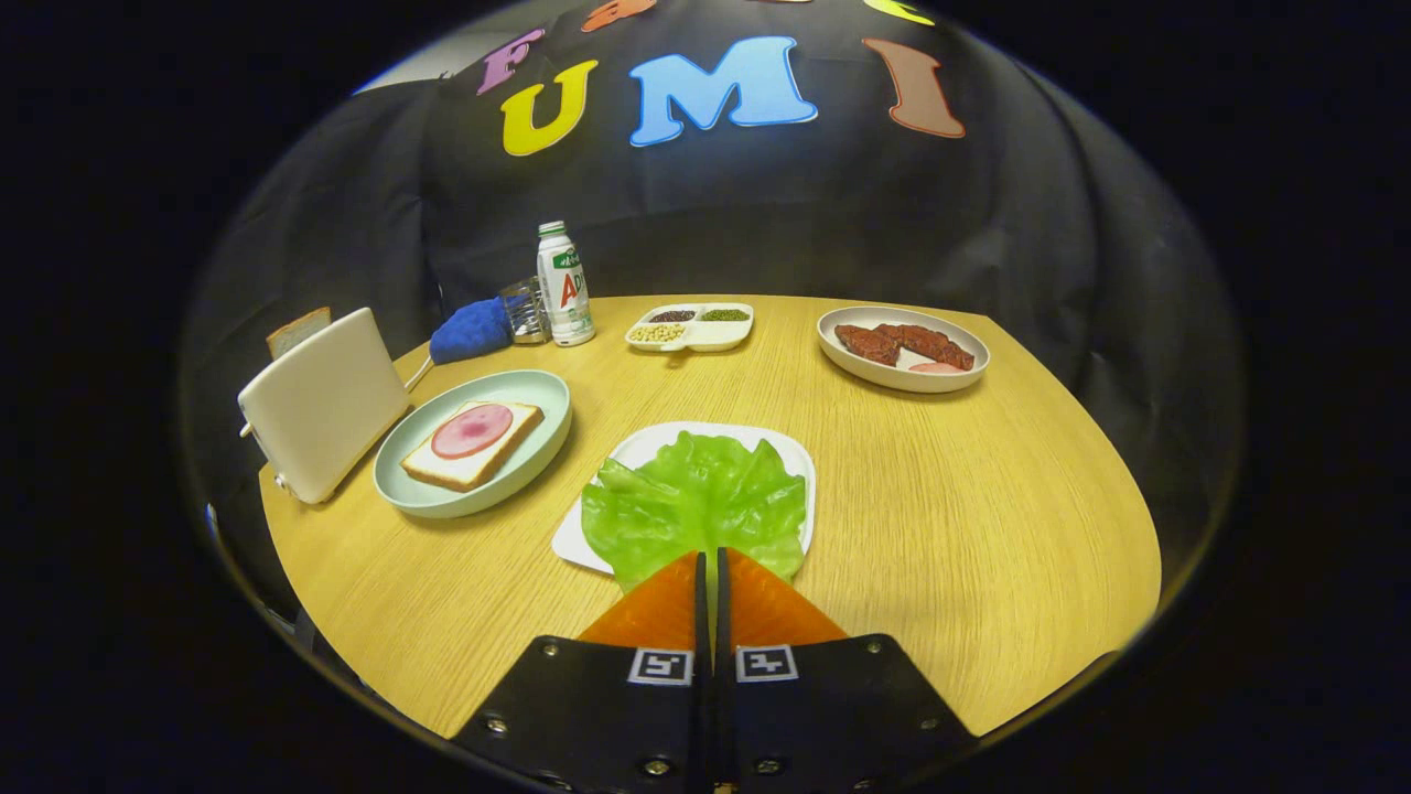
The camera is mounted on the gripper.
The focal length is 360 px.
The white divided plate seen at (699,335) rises 2.5 cm from the table.
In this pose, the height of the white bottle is 20.9 cm.
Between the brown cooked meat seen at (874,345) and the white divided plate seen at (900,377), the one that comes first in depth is the white divided plate.
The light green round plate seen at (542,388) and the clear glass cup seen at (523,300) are 26.3 cm apart.
